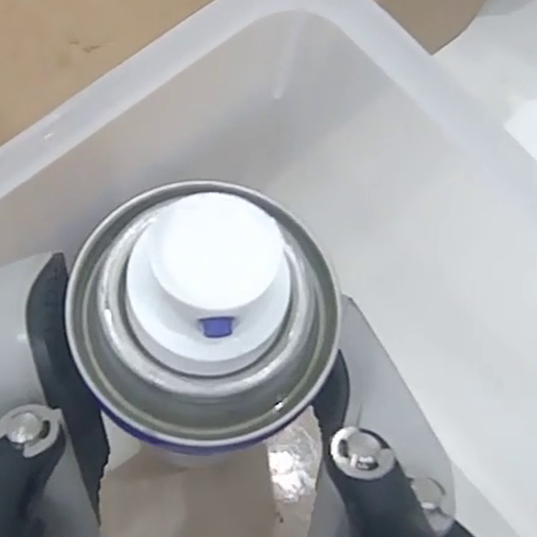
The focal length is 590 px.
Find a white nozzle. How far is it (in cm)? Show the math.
Pixel: (206, 286)
Endpoints: (207, 192), (207, 376)
Apparent span = 376 − 192 = 184 px
True span ≈ 2.9 cm
Depth = focal length × true span / apparent span = 590 × 2.9 / 184 = 9.3 cm
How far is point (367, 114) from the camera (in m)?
0.12
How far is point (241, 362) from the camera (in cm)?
9.5
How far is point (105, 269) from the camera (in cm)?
9.9
